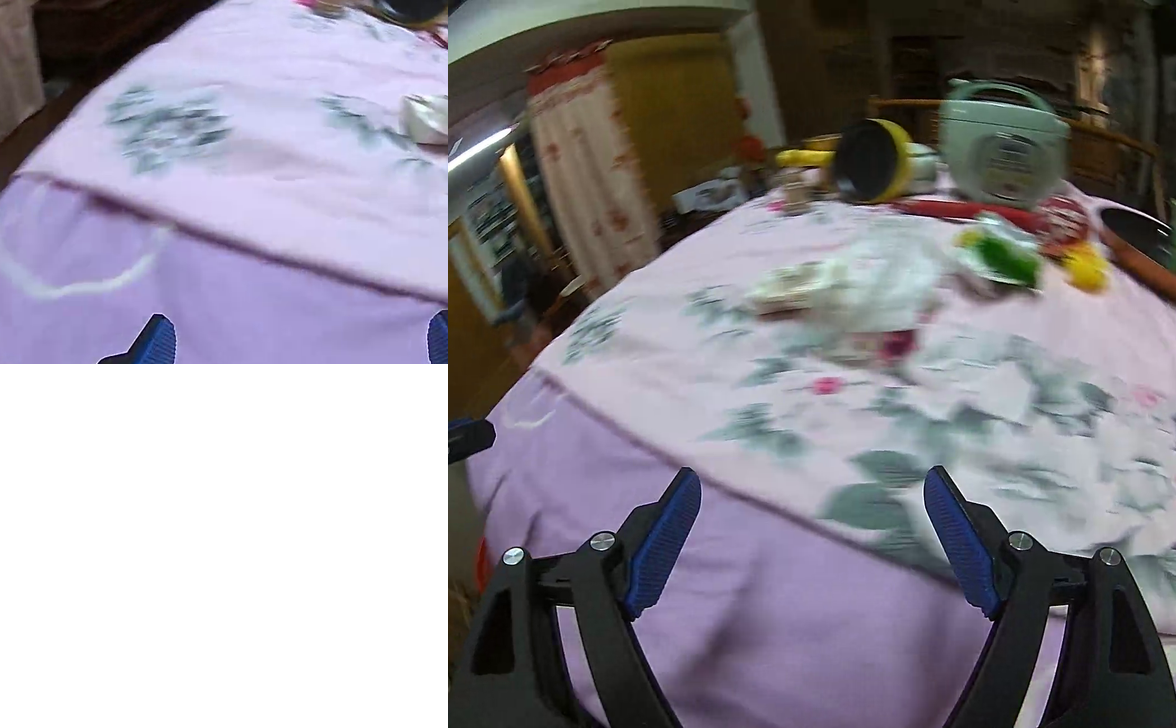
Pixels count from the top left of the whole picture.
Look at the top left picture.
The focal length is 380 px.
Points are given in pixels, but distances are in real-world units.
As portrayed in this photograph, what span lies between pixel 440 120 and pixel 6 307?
0.357 m

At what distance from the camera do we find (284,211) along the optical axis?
246mm

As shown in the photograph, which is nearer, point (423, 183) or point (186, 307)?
point (186, 307)

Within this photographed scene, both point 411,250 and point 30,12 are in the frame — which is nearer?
point 411,250

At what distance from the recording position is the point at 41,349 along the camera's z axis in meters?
0.176

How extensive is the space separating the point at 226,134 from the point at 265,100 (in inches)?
2.30

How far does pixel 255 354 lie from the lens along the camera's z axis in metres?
0.183

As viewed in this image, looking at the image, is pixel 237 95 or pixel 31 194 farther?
pixel 237 95

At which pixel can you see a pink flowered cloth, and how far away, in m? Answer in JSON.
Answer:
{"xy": [271, 167], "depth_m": 0.272}

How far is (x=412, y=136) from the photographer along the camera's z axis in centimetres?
30.8

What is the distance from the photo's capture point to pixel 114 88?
0.326m

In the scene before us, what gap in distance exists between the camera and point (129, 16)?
1.692 meters

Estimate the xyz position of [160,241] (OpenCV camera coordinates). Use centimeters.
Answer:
(-4.0, 3.6, 23.2)

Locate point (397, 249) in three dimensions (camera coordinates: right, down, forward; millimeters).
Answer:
(111, 43, 225)

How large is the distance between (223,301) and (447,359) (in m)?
0.138

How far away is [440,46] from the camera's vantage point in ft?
1.615

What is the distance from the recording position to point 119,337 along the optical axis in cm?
18.6

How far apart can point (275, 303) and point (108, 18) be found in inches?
65.90
